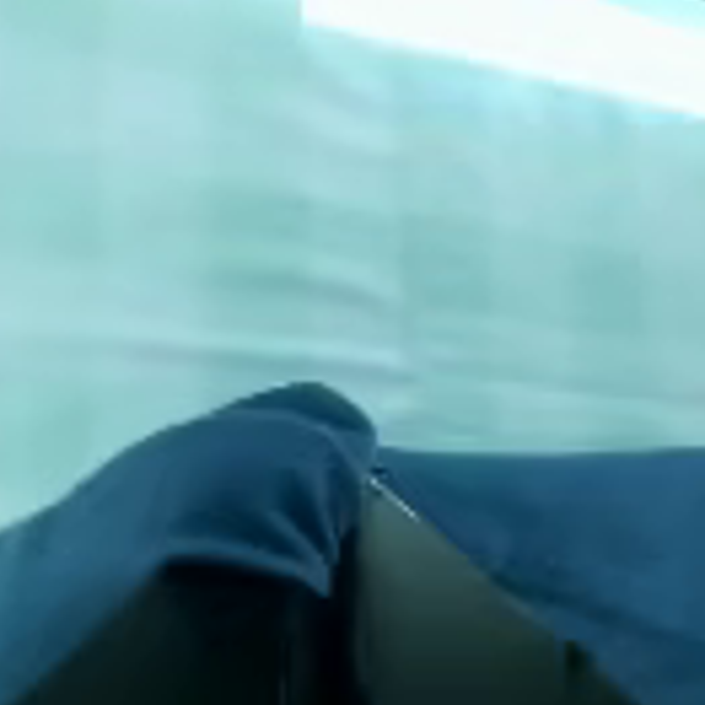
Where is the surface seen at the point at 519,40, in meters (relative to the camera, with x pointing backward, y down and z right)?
(-0.518, -0.126, 0.067)

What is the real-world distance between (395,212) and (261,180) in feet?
0.18

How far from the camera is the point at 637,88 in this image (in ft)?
1.78

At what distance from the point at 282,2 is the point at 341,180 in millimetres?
70

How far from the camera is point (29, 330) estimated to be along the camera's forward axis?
40.5 cm

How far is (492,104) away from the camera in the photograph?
0.51 m

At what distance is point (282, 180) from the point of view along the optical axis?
45.5 cm

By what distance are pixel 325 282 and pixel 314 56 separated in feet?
0.28

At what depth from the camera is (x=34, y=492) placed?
1.288 ft

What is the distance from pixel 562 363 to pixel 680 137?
0.12 metres

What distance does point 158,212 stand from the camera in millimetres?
433

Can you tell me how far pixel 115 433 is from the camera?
16.07 inches

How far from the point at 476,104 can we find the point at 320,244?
0.09 metres

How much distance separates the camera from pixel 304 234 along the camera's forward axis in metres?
0.46

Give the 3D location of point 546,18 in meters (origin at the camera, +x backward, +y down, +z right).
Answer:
(-0.528, -0.137, 0.079)

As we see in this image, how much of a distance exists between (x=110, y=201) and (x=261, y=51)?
0.08m

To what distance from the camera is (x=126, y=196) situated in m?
0.43

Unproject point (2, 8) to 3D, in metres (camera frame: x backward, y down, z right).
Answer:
(-0.422, -0.114, -0.115)
